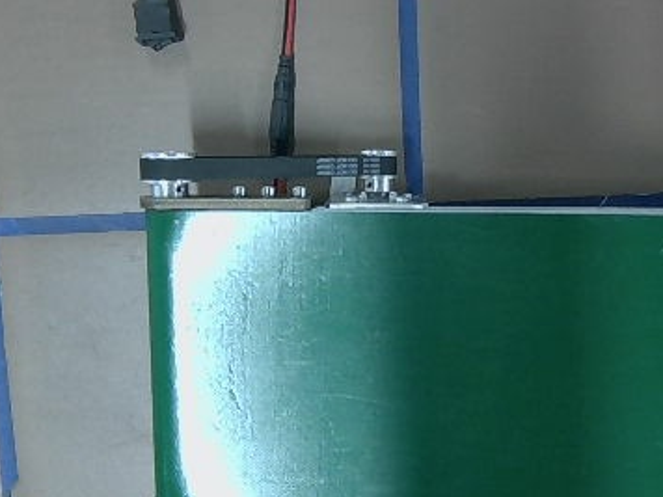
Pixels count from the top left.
- Is the spot at (38, 198) nearer to the camera than the spot at (274, 328), or the other way round?
- The spot at (274, 328)
- If I'm looking through this camera, how far away is the spot at (280, 265)?
- About 41.6 centimetres
- Say the depth of the spot at (364, 211).
- About 41.1 centimetres
- Give me the range from the camera to the spot at (483, 38).
- About 46.6 centimetres
- Distance of the spot at (162, 466) from the lens?
- About 43.6 centimetres
